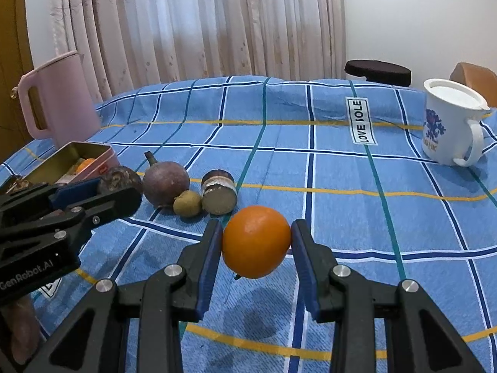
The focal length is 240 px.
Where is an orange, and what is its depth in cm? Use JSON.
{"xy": [257, 235], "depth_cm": 10.7}
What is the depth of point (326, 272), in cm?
7.7
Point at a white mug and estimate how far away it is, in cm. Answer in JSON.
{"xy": [440, 144], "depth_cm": 23.6}
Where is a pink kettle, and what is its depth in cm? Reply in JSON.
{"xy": [70, 114], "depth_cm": 40.4}
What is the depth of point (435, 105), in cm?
22.1
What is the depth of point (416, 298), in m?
0.055
